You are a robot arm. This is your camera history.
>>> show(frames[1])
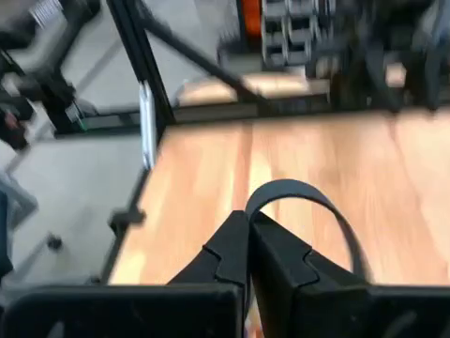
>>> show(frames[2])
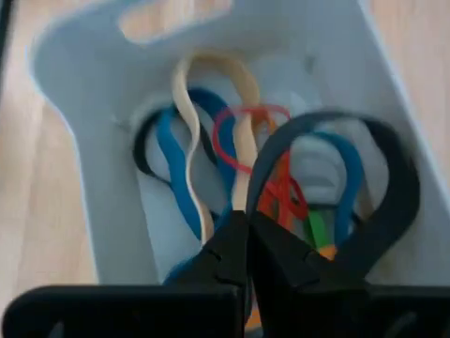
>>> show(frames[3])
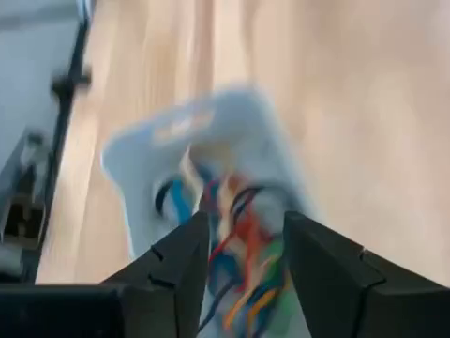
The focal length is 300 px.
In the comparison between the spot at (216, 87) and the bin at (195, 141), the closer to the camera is the bin at (195, 141).
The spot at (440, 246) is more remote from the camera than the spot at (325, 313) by seventeen centimetres.
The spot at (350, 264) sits seven centimetres from the camera.
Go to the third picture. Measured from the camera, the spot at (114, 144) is twenty-four centimetres away.
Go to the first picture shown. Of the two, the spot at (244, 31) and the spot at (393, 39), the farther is the spot at (244, 31).
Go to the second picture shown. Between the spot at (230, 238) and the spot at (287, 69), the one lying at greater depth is the spot at (287, 69).
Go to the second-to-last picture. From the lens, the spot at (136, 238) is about eighteen centimetres away.
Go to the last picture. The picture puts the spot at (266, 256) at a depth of twenty-five centimetres.
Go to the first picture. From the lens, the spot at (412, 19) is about thirty-three centimetres away.
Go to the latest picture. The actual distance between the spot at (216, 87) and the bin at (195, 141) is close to nine centimetres.
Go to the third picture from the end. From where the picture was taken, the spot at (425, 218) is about forty centimetres away.
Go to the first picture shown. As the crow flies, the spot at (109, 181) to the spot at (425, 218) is one hundred sixty-nine centimetres.
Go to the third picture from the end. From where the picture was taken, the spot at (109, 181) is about one hundred eighty centimetres away.
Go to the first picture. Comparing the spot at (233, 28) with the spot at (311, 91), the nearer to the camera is the spot at (311, 91).
